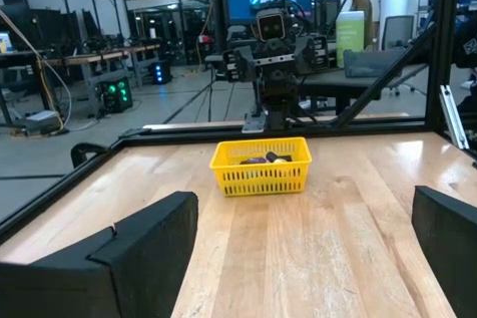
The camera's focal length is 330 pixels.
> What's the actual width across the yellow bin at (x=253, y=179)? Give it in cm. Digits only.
14.1
